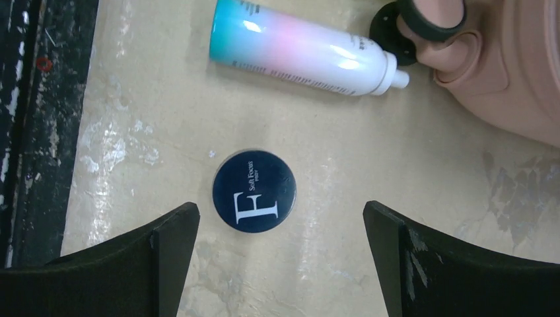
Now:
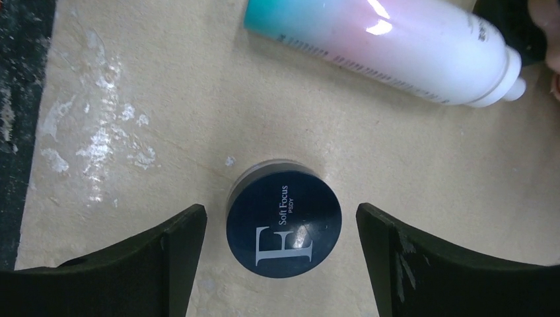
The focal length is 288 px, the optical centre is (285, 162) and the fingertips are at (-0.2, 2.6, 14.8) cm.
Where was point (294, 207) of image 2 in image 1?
[259, 176]
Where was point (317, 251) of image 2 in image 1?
[281, 209]
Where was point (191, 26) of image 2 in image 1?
[176, 64]
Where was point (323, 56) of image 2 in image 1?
[264, 72]
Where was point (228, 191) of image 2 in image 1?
[212, 176]
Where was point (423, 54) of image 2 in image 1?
[326, 62]
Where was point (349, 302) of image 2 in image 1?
[320, 260]
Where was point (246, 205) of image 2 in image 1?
[224, 177]
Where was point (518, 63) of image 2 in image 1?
[395, 62]
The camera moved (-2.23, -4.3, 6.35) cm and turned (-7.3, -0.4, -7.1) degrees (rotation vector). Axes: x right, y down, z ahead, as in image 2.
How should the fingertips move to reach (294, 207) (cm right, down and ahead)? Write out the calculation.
Match in image 1: (259, 176)
Lens distortion: small
Without the rotation = (259, 176) rotated by (7.3, 0.4, 7.1) degrees = (262, 136)
Shift in y = 136 − 207 = -71 px
Pixels from centre = 136 − 162 = -26 px
Depth = (focal length × move down − pixels from centre × move ahead) ÷ shift = (288 × (-4.3) − (-26) × 6.35) ÷ (-71) = (-1238.4 − (-165.1)) ÷ (-71) = -1073.3 ÷ (-71) = 15.1 cm
Right of the camera = (x − centre x) × depth ÷ focal length = (294 − 285) × 15.1 ÷ 288 = 0.5 cm
Down from the camera = (y − centre y) × depth ÷ focal length = (207 − 162) × 15.1 ÷ 288 = 2.4 cm
From the fingertips = (right, down, depth) − fingertips = (0.5, 2.4, 15.1) − (-0.2, 2.6, 14.8) = (0.7, -0.2, 0.3) cm
Between the fingers? yes
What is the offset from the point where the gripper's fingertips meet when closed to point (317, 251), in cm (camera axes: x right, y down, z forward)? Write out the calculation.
Match in image 1: (281, 209)
Lens distortion: small
Without the rotation = (281, 209) rotated by (7.3, 0.4, 7.1) degrees = (280, 171)
Shift in y = 171 − 251 = -80 px
Pixels from centre = 171 − 162 = 9 px
Depth = (focal length × move down − pixels from centre × move ahead) ÷ shift = (288 × (-4.3) − 9 × 6.35) ÷ (-80) = (-1238.4 − 57.15) ÷ (-80) = -1295.55 ÷ (-80) = 16.2 cm
Right of the camera = (x − centre x) × depth ÷ focal length = (317 − 285) × 16.2 ÷ 288 = 1.8 cm
Down from the camera = (y − centre y) × depth ÷ focal length = (251 − 162) × 16.2 ÷ 288 = 5.0 cm
From the fingertips = (right, down, depth) − fingertips = (1.8, 5.0, 16.2) − (-0.2, 2.6, 14.8) = (2.0, 2.4, 1.4) cm
Between the fingers? no
